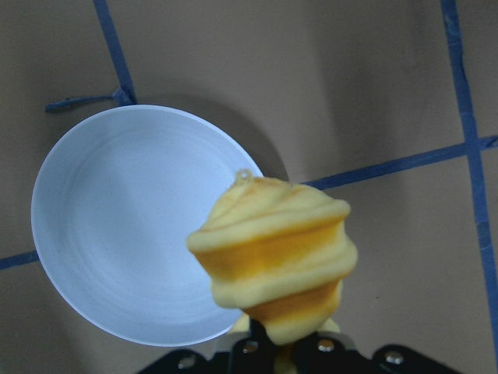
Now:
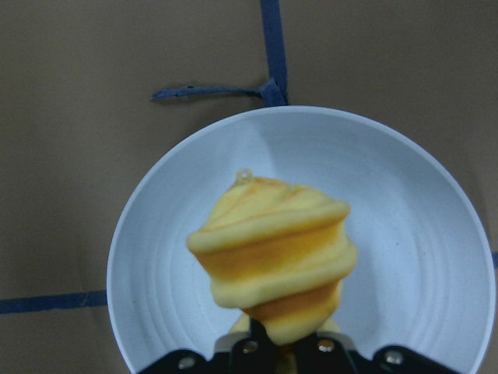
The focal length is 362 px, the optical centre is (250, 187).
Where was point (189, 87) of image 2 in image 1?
[67, 99]
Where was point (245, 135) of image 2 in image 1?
[104, 129]
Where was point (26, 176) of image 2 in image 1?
out of view
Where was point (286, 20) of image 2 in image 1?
[122, 44]
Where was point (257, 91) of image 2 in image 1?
[112, 96]
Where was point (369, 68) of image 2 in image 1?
[183, 70]
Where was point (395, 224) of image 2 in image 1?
[222, 174]
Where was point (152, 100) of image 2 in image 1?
[45, 111]
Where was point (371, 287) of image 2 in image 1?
hidden
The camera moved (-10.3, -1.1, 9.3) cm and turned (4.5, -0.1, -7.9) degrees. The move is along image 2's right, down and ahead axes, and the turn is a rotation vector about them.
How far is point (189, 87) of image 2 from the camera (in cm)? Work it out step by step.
Same point in image 1: (67, 99)
Lens distortion: small
Without the rotation = (67, 99) rotated by (-4.5, 0.1, 7.9) degrees = (83, 105)
Parallax in x = 83 − 189 = -106 px
Pixels from centre = 83 − 250 = -167 px
Depth = (focal length × move right − pixels from centre × move ahead) / parallax = (362 × (-10.3) − (-167) × 9.3) / (-106) = (-3728.6 − (-1553.1)) / (-106) = -2175.5 / (-106) = 20.5 cm
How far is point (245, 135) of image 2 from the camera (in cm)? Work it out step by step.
Same point in image 1: (104, 129)
Lens distortion: small
Without the rotation = (104, 129) rotated by (-4.5, 0.1, 7.9) degrees = (114, 139)
Parallax in x = 114 − 245 = -131 px
Pixels from centre = 114 − 250 = -136 px
Depth = (focal length × move right − pixels from centre × move ahead) / parallax = (362 × (-10.3) − (-136) × 9.3) / (-131) = (-3728.6 − (-1264.8)) / (-131) = -2463.8 / (-131) = 18.8 cm
